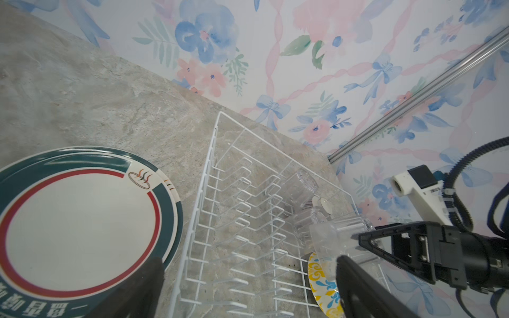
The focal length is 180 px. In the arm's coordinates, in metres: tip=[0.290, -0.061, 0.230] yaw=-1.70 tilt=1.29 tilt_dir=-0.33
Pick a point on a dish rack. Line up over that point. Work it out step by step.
Dish rack: pixel (242, 272)
Going straight down, the gripper lands at: (180, 299)
Offset right in the picture ≈ 0.135 m
Offset up in the picture ≈ 0.061 m
Picture right, in the arm's axes = (cos(yaw), sin(yaw)) = (cos(-1.70), sin(-1.70)) = (-0.129, -0.992)
Picture up, in the arm's axes = (-sin(yaw), cos(yaw)) = (0.992, -0.129)
Move = offset right * picture right + offset up * picture up = 0.135 * (-0.129, -0.992) + 0.061 * (0.992, -0.129) = (0.043, -0.142) m
New position = tip + move = (0.290, -0.061) + (0.043, -0.142) = (0.333, -0.203) m
Distance to move = sqrt(0.043^2 + (-0.142)^2) = 0.148 m
Lined up already (within 0.02 m)? 0.148 >= 0.02, so no
